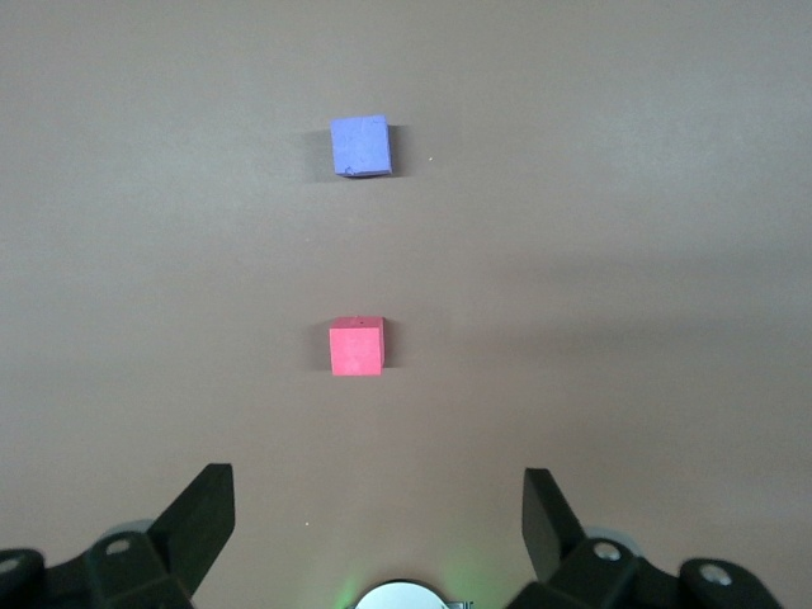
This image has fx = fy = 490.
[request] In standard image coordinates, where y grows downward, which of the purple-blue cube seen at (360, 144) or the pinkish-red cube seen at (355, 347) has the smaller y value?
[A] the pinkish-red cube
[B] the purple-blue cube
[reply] B
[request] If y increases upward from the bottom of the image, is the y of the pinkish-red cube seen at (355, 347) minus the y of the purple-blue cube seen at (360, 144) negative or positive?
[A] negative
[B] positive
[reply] A
